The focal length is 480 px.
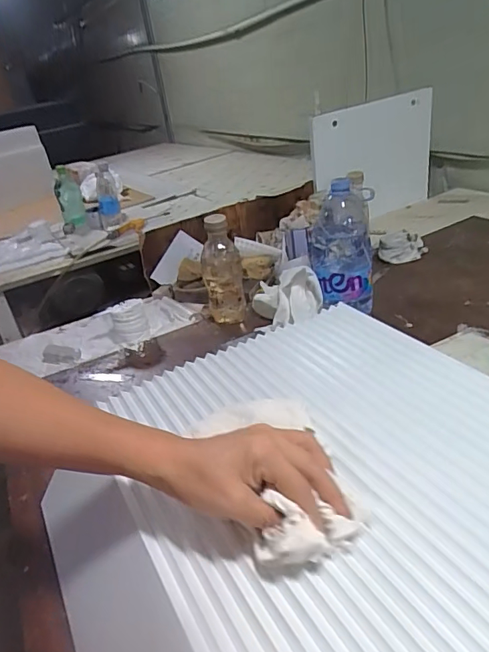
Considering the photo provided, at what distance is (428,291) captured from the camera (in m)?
1.023

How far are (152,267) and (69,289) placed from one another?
2.202ft

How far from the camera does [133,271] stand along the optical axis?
5.832 feet

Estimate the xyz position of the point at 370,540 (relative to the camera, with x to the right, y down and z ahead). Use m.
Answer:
(0.097, 0.165, 0.374)

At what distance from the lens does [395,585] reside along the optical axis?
34.7 cm

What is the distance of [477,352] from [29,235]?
1.895m

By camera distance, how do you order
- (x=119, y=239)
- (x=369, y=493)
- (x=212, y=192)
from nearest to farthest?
(x=369, y=493) → (x=119, y=239) → (x=212, y=192)

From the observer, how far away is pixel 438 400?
501 millimetres

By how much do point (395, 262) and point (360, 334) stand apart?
532 millimetres

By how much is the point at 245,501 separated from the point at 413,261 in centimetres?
90.6

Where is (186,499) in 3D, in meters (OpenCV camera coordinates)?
(-0.044, 0.131, 0.362)

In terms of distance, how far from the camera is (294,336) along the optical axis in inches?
26.83

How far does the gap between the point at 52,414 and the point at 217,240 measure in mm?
589

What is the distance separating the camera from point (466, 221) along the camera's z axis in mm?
1293

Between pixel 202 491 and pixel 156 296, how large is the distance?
2.850ft

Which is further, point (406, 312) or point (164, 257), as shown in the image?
point (164, 257)

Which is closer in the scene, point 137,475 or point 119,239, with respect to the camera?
point 137,475

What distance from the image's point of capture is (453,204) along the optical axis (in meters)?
1.516

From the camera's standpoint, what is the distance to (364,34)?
240.9 centimetres

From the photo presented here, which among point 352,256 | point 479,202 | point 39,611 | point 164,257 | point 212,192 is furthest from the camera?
point 212,192

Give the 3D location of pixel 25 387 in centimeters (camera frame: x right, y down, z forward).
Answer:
(-17.8, 5.0, 38.8)

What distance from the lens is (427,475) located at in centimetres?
42.0

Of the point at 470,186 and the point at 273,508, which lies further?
the point at 470,186
